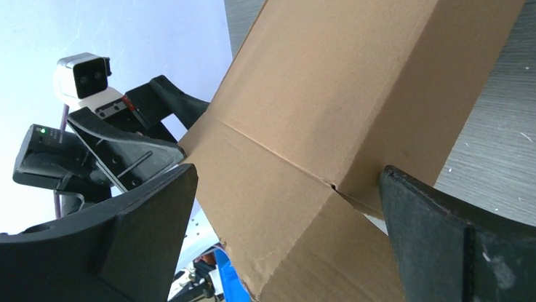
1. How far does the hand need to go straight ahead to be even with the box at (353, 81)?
4.4 centimetres.
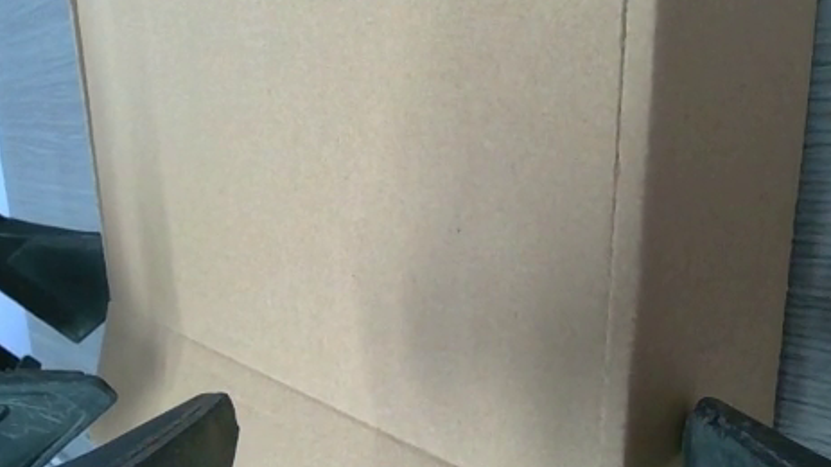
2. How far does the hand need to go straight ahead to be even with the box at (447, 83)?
4.9 centimetres.
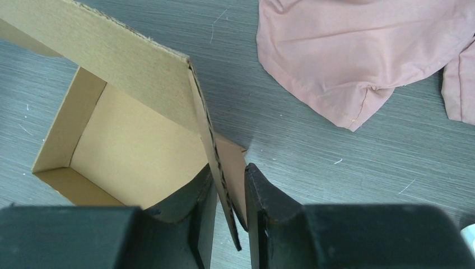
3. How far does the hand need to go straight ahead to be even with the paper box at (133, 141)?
16.3 centimetres.
